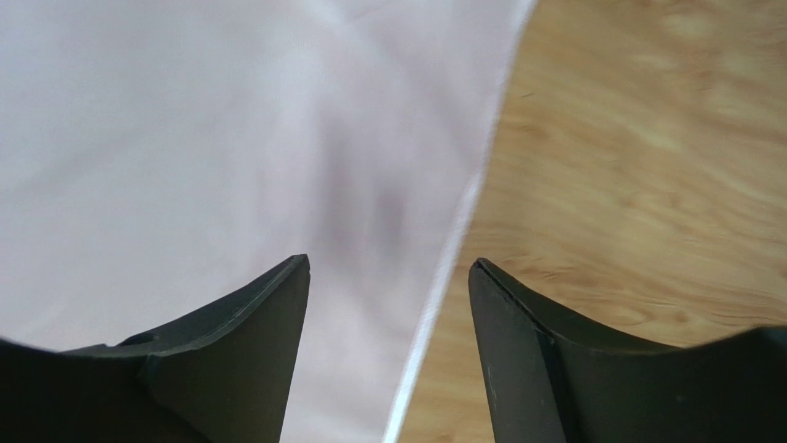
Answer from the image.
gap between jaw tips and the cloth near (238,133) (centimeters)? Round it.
About 10 cm straight-line.
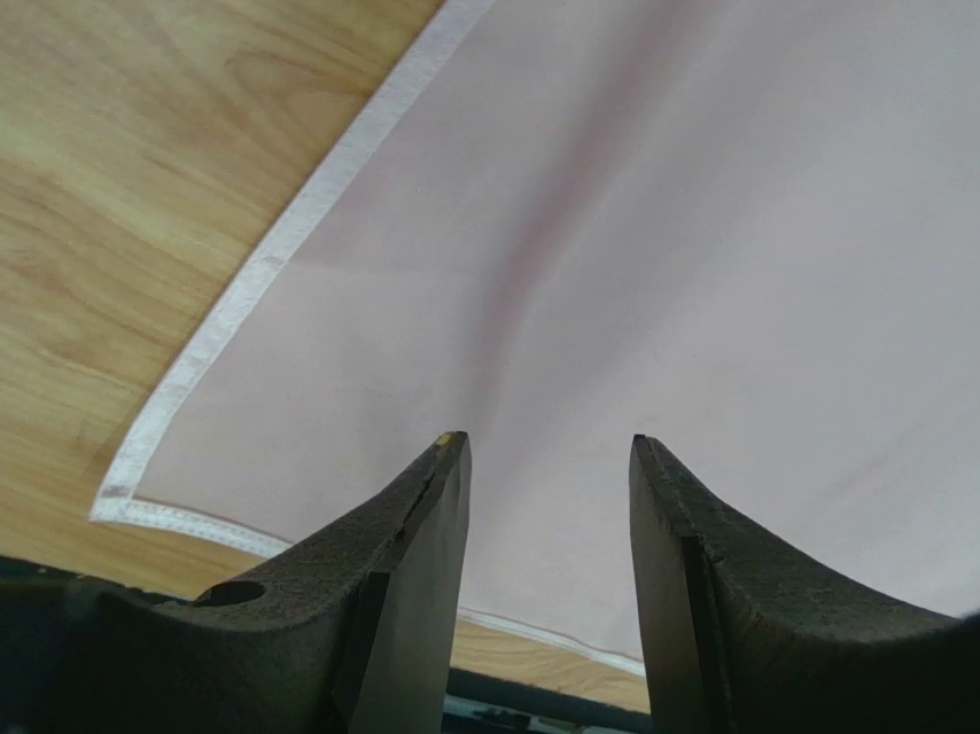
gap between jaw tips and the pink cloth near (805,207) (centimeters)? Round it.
About 12 cm straight-line.
